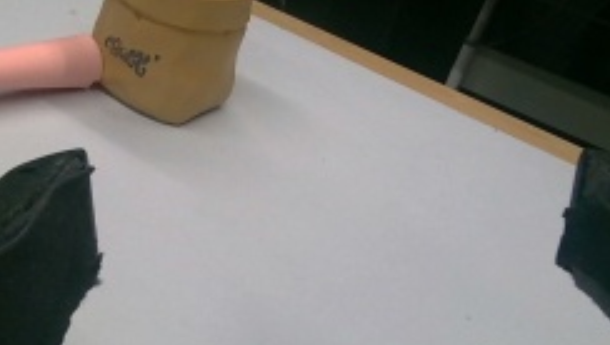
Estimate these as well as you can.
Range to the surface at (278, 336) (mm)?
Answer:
205
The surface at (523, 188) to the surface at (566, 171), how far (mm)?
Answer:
62
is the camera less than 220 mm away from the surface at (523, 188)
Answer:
No.
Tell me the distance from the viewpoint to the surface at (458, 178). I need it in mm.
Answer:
344
